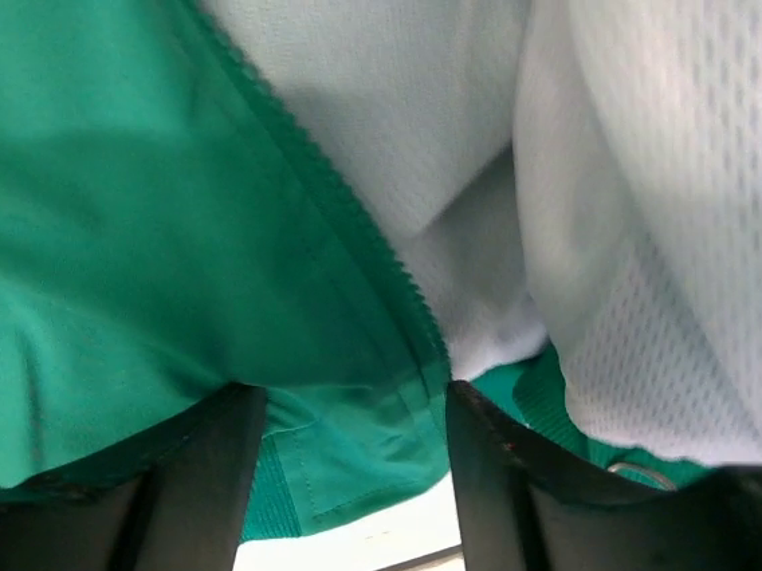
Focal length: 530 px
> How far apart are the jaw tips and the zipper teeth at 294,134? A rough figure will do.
0.07 m
